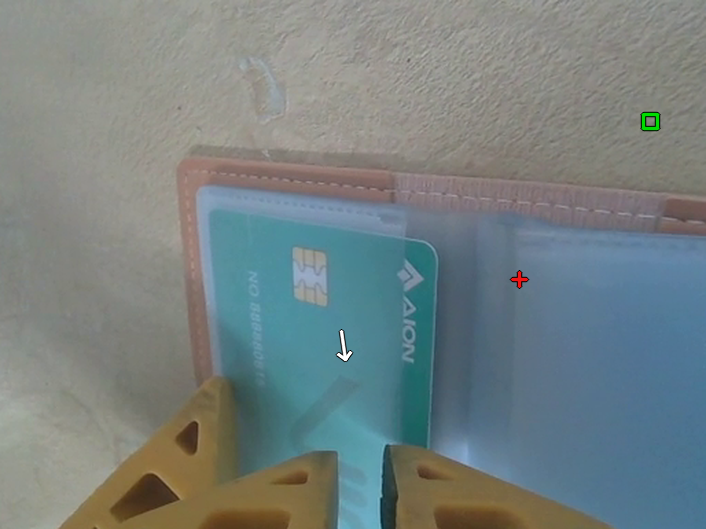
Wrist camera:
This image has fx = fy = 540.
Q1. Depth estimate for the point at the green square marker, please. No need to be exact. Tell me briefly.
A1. About 8 cm from the camera.

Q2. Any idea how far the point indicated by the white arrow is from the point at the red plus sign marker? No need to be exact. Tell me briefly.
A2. It's about 4 cm.

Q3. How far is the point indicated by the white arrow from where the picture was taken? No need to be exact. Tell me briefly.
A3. Somewhere near 11 cm.

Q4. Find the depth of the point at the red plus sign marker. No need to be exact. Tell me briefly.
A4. Around 9 cm.

